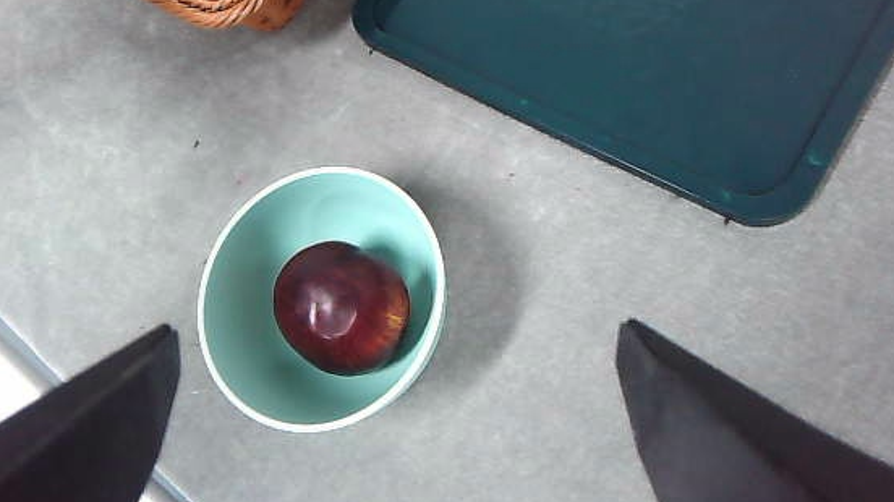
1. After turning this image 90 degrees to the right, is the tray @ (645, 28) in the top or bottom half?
bottom
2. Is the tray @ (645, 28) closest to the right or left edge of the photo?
right
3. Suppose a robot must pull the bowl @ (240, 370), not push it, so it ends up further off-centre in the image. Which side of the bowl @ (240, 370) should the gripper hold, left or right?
left
